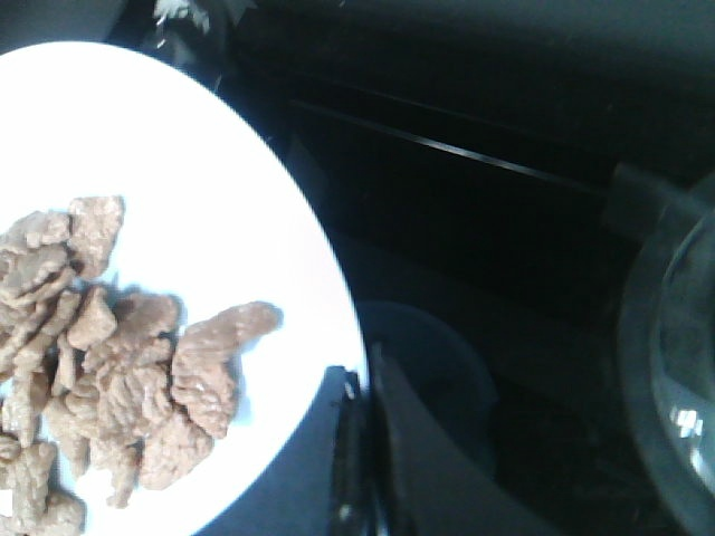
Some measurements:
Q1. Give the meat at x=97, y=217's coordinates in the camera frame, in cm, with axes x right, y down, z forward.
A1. (-6.7, -1.0, 14.5)

